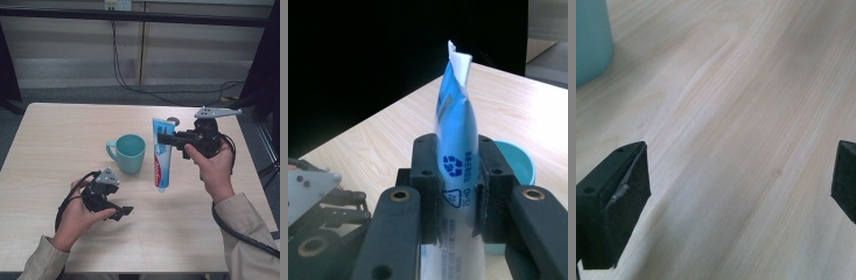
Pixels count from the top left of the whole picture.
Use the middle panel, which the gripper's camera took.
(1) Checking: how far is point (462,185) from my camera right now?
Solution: 8.0 cm.
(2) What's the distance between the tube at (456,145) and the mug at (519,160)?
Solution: 20.1 cm.
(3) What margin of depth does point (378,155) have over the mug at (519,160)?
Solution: 21.7 cm.
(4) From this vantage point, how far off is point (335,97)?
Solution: 103.0 cm.
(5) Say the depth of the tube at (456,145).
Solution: 7.8 cm.
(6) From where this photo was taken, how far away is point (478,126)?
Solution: 45.5 cm.
